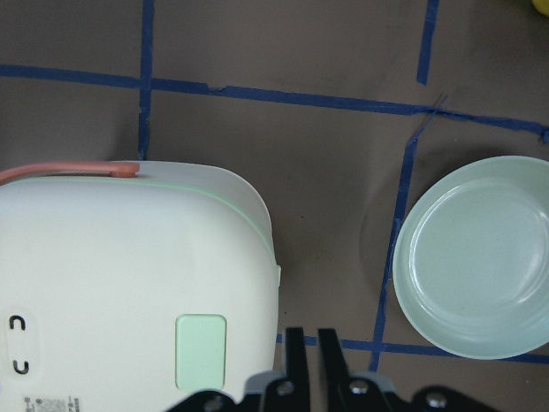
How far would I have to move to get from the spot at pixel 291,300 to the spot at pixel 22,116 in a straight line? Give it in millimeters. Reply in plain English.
The vector from the spot at pixel 291,300 to the spot at pixel 22,116 has a length of 291 millimeters.
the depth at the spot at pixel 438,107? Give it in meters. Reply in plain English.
From where the picture was taken, the spot at pixel 438,107 is about 0.354 meters away.
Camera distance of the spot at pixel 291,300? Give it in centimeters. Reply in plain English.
The estimated depth of the spot at pixel 291,300 from the camera is 39.3 centimeters.
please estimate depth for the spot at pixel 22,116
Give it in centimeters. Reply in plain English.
The spot at pixel 22,116 has a depth from the camera of 35.7 centimeters.
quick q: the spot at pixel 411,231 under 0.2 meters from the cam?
No.
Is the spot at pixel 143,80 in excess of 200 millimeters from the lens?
Yes.
